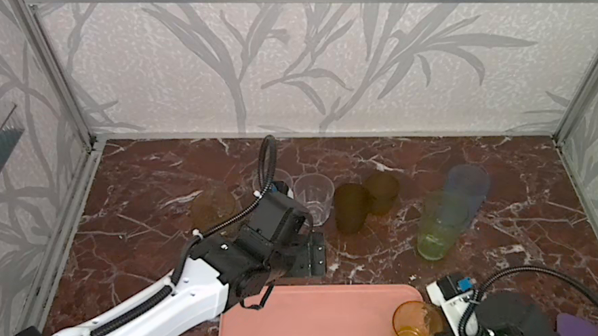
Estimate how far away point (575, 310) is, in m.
0.956
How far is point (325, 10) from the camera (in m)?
1.027
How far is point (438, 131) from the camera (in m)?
1.273
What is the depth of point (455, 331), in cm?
65.2
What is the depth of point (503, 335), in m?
0.563
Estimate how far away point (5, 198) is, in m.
0.967
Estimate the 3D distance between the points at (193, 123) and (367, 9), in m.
0.519
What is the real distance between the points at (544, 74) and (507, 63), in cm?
9.9
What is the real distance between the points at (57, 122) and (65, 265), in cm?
34.8
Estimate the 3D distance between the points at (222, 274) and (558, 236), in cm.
80.6
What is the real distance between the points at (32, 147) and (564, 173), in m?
1.195
